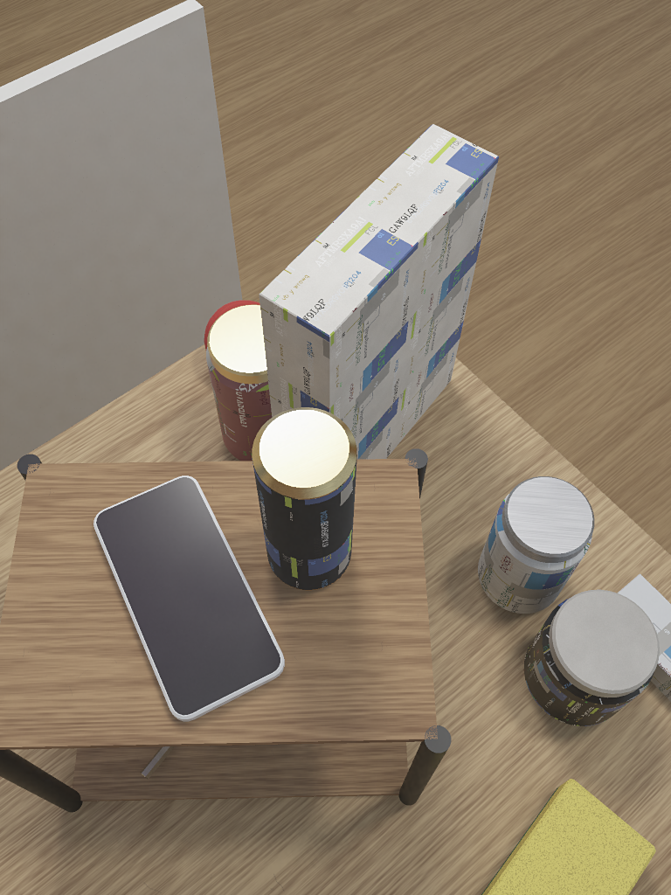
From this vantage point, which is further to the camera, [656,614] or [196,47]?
[196,47]

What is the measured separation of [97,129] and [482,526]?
1.924 feet

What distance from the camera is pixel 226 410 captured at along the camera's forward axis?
0.75m

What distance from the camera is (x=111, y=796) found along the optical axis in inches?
26.35

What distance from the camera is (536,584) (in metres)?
0.69

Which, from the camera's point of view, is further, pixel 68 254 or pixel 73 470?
pixel 68 254

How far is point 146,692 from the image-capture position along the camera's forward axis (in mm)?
508

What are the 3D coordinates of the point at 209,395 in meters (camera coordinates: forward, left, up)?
(0.860, 0.125, 0.051)

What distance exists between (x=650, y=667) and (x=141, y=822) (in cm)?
39.9

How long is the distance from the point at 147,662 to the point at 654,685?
43.3cm

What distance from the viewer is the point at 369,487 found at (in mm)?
576

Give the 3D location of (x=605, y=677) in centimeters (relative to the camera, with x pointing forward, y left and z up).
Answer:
(62.6, -19.4, -16.5)

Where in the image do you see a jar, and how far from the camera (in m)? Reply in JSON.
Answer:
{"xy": [536, 544], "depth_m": 0.648}

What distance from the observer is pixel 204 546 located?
0.55m

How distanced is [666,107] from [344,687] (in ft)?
6.94

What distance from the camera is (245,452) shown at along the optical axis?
2.615 feet

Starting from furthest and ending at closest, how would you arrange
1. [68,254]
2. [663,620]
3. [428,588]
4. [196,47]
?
[68,254] > [196,47] > [428,588] > [663,620]

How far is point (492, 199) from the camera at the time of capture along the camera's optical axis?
2021 mm
